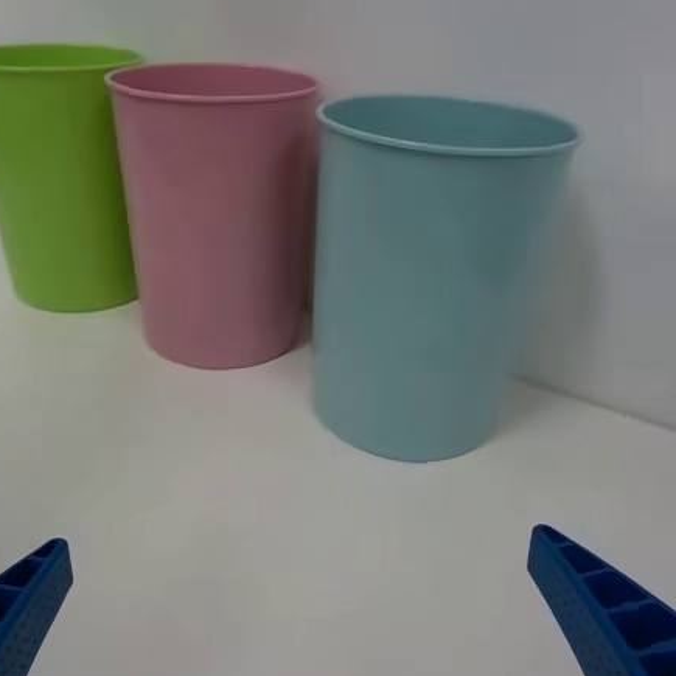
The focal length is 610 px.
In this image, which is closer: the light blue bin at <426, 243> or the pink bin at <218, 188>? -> light blue bin
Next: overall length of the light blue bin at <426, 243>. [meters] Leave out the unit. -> 0.26
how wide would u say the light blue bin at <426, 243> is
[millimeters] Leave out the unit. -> 140
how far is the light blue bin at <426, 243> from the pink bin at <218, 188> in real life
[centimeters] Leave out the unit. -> 17
